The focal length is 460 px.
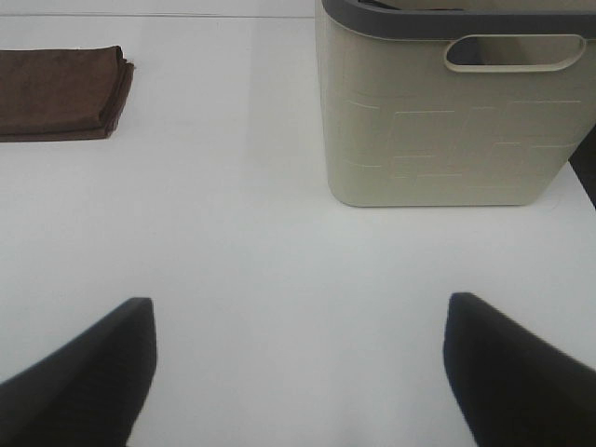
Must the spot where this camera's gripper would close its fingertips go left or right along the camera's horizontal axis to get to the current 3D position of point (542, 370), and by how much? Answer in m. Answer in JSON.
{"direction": "right", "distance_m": 0.042}

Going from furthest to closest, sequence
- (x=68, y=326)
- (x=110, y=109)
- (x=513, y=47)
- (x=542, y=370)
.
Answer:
(x=110, y=109), (x=513, y=47), (x=68, y=326), (x=542, y=370)

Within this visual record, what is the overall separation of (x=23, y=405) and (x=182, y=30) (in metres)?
0.686

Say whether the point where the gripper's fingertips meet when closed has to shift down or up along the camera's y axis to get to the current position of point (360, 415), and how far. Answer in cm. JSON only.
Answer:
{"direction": "down", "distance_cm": 12.1}

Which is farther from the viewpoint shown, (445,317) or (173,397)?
(445,317)

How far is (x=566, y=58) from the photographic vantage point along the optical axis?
1.125ft

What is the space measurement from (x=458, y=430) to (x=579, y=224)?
251 mm

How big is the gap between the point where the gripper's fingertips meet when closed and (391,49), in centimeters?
25.2

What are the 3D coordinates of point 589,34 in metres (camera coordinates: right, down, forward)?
(0.193, -0.114, 0.312)

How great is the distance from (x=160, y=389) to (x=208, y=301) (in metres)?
0.078

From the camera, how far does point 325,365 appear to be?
1.201ft

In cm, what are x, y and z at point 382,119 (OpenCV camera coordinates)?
(6.7, -7.0, 37.2)

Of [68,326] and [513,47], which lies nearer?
[68,326]

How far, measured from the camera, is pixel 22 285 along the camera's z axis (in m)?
0.404

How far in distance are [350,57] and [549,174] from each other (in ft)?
0.756

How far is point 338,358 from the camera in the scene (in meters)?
0.370

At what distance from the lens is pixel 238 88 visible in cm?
59.6

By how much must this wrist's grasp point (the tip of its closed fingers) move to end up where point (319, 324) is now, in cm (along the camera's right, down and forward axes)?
(1.8, 6.6, 26.7)

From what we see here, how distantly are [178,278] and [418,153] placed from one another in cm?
23.8

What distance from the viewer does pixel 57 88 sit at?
0.559m

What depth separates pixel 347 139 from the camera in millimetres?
399

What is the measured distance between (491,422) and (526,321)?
0.337m

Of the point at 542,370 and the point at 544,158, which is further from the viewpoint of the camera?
the point at 544,158

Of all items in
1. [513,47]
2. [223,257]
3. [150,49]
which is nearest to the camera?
[223,257]

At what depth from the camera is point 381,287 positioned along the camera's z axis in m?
0.413

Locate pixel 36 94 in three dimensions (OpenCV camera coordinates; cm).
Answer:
(-30.7, -13.3, 55.3)

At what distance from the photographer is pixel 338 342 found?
37.9cm
